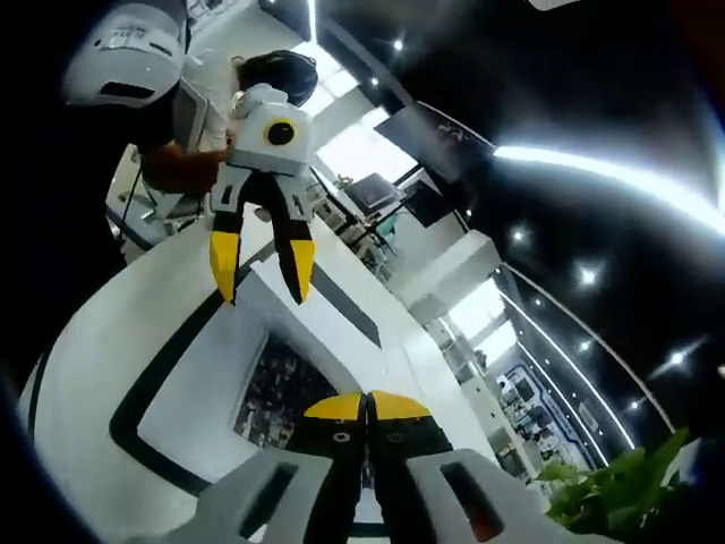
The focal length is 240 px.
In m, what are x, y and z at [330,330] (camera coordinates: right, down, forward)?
(-0.057, 0.080, 0.373)

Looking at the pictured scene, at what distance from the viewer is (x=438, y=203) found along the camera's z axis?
2.107 metres

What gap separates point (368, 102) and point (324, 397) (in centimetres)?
517.6

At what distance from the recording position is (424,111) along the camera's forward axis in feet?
3.551

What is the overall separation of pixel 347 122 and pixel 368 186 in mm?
3800

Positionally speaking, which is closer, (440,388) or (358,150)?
(440,388)

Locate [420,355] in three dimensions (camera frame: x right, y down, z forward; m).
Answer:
(0.196, 0.271, 0.817)

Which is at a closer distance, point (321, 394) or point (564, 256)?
point (321, 394)

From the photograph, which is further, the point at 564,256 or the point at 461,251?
the point at 461,251

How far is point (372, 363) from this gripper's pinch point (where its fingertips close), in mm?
306

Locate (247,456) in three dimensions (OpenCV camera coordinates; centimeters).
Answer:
(-8.2, 12.2, 11.7)

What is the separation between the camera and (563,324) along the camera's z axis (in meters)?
3.575

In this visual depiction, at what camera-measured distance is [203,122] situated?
1.613 ft

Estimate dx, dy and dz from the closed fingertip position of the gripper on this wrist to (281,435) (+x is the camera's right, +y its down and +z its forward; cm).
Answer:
(-8.0, 7.1, 2.8)

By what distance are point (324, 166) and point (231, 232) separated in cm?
473.7

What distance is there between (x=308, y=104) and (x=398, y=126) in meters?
3.891

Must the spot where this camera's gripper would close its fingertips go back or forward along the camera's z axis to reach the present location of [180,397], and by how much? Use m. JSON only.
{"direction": "back", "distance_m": 0.020}

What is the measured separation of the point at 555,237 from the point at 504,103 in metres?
2.017

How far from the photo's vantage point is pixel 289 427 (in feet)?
0.553

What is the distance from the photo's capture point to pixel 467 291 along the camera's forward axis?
483.6cm

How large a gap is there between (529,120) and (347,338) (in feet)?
9.323

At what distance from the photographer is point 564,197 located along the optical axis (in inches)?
80.61

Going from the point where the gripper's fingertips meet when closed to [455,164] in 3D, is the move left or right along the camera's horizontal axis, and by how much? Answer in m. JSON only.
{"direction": "right", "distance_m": 0.395}

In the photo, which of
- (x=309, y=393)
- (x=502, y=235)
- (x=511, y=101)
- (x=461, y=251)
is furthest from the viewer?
(x=461, y=251)

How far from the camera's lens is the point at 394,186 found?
3.848ft

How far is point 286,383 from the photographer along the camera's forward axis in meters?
0.204

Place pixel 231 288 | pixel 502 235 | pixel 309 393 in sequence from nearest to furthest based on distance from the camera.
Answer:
pixel 231 288 → pixel 309 393 → pixel 502 235
